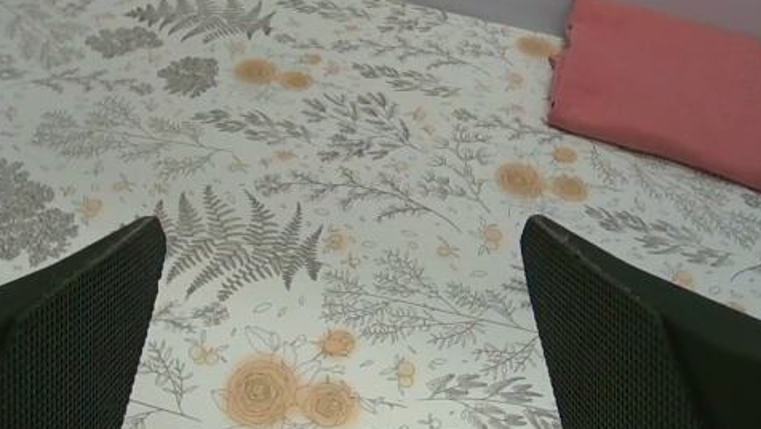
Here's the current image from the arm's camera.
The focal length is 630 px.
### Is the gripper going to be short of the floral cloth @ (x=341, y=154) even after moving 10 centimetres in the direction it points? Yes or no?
Yes.

